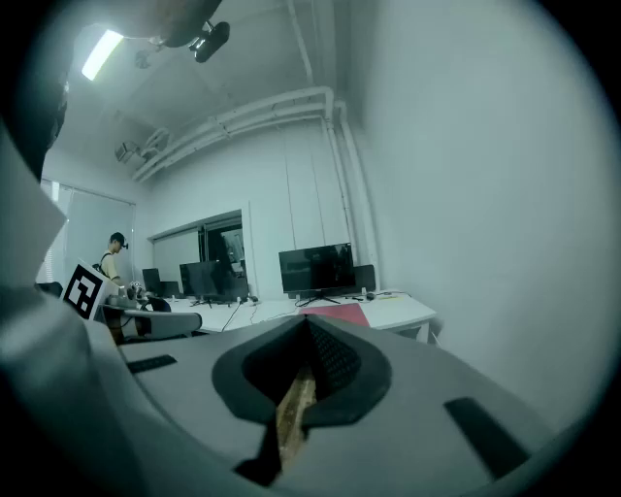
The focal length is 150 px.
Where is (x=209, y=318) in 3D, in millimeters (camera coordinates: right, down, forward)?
(-806, 607, 992)

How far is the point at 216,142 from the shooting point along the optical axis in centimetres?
178.3

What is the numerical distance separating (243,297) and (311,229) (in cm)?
100.1

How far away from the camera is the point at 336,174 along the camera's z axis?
1.427 meters

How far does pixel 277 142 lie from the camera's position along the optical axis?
1618 millimetres

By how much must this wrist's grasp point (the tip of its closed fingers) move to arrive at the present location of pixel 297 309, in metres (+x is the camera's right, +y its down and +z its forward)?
(-0.078, 0.465, 1.011)

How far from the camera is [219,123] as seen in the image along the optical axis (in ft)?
4.402

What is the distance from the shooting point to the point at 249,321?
927mm

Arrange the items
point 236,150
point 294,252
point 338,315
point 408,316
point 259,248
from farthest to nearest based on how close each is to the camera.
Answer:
point 236,150
point 259,248
point 294,252
point 338,315
point 408,316

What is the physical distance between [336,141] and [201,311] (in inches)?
89.59

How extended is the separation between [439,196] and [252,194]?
1.719m

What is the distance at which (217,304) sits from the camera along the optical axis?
1373 millimetres

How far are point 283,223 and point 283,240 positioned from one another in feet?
0.575

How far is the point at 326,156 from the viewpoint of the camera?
4.951ft

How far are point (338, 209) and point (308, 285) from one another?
808 millimetres

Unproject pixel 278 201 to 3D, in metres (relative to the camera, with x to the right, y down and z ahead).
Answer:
(-0.317, -0.470, 1.555)

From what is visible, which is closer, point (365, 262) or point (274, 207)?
point (365, 262)

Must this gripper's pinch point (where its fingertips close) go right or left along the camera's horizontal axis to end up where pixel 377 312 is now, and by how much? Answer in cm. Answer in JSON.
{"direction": "right", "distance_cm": 45.1}

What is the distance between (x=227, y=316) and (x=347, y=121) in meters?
2.425

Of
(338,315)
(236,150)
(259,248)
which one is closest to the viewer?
(338,315)

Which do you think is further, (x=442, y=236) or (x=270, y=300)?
(x=270, y=300)

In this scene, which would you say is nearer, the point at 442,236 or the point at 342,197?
the point at 442,236

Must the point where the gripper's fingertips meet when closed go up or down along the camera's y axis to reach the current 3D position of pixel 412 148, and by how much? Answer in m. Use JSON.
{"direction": "up", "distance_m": 0.718}

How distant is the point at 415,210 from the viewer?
36.37 inches

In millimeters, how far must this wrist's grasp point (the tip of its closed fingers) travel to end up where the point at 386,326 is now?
796

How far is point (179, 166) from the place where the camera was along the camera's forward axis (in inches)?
74.11

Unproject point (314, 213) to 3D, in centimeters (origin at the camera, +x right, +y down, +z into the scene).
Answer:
(7.0, -32.3, 148.8)
